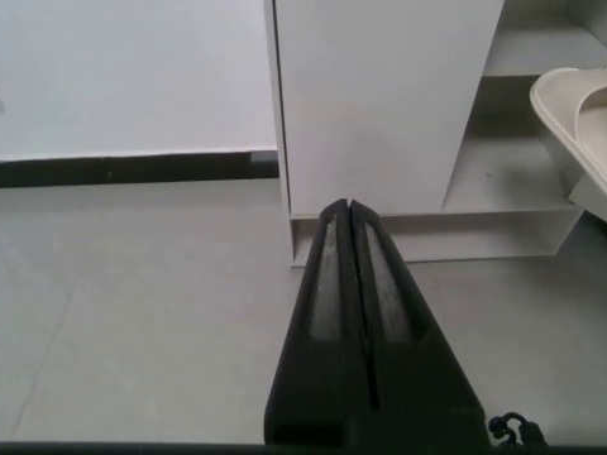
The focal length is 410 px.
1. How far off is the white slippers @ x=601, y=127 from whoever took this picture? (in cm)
From where the picture was taken, the white slippers @ x=601, y=127 is about 35.4 cm away.
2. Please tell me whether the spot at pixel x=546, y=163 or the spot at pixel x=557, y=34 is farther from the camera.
Between the spot at pixel x=557, y=34 and the spot at pixel x=546, y=163, the one that lies farther from the camera is the spot at pixel x=546, y=163.
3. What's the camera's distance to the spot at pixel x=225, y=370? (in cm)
The spot at pixel x=225, y=370 lies at roughly 59.3 cm from the camera.
